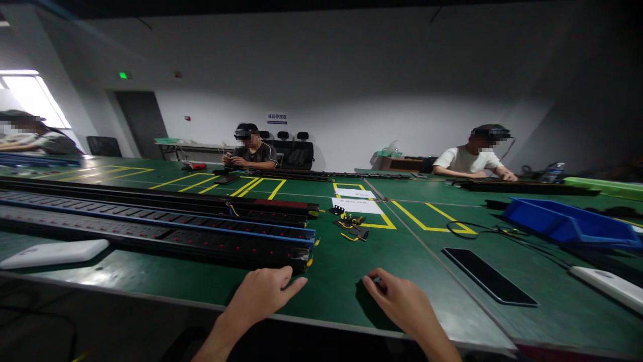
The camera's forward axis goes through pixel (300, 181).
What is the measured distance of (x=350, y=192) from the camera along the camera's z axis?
0.902m

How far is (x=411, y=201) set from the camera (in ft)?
2.779

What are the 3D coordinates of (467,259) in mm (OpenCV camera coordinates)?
(459, 287, 432)

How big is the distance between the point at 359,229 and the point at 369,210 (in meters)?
0.186

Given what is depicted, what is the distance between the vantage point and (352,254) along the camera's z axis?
0.428 metres

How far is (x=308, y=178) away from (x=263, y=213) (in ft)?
1.929

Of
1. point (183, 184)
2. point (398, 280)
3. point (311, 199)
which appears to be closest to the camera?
point (398, 280)

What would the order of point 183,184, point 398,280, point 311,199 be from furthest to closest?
1. point 183,184
2. point 311,199
3. point 398,280

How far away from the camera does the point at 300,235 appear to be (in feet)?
1.465

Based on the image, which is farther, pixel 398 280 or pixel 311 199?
pixel 311 199

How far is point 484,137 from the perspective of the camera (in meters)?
1.455

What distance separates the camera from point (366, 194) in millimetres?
884

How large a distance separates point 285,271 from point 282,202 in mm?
337

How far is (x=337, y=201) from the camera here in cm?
76.7

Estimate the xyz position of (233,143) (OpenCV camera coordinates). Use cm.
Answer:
(-140.8, -104.9, 326.0)

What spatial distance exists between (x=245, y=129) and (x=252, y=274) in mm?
1412

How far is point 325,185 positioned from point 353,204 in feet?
0.952

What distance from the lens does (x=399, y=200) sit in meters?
0.846

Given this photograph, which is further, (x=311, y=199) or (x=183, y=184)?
(x=183, y=184)

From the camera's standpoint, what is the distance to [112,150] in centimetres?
172.7

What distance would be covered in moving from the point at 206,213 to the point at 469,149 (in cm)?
225.8

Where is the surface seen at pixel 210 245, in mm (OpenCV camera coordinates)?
(-229, 215, 394)
